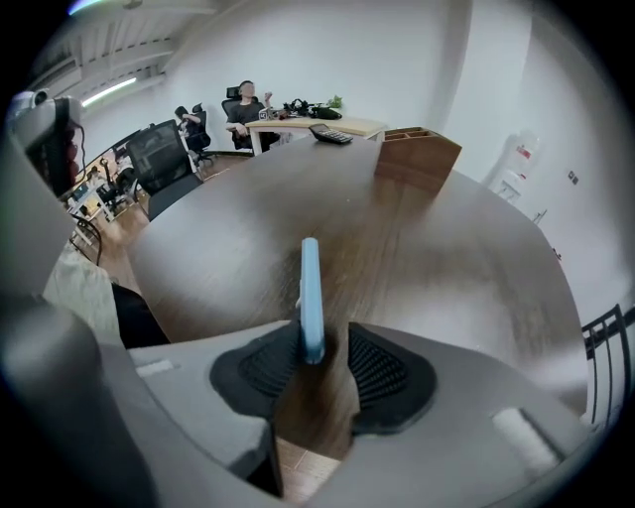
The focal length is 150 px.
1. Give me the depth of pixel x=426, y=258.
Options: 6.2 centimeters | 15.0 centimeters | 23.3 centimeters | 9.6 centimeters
15.0 centimeters
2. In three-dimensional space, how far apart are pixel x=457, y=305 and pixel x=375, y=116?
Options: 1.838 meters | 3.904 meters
1.838 meters
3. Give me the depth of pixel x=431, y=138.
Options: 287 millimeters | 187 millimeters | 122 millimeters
187 millimeters
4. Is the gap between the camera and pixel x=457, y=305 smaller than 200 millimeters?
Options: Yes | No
Yes
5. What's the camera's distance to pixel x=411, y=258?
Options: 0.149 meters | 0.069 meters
0.149 meters
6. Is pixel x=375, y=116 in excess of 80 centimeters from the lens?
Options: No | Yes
Yes
